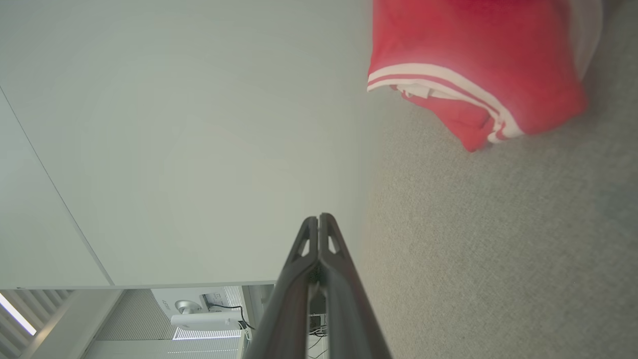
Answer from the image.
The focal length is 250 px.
Query: Of pixel column 462, row 276 and pixel column 550, row 343, which is a longer way from the camera? Answer in a sentence.
Result: Between pixel column 462, row 276 and pixel column 550, row 343, the one lying at greater depth is pixel column 462, row 276.
Query: Check if pixel column 412, row 133 is closer to camera than pixel column 457, row 130. Answer yes or no.
Result: No
Query: Compute the depth of pixel column 592, row 87 in camera coordinates. Answer in a sentence.
Result: From the viewpoint of this photo, pixel column 592, row 87 is 10 cm away.
Query: For pixel column 588, row 125 and pixel column 519, row 302, which is farther from the camera? Answer in a sentence.
Result: Looking at pixel column 588, row 125 and pixel column 519, row 302, the one further back is pixel column 519, row 302.
Query: Kindly provide the distance between pixel column 592, row 87 and pixel column 462, row 276. Answer in a sentence.
Result: The actual distance between pixel column 592, row 87 and pixel column 462, row 276 is close to 14 cm.
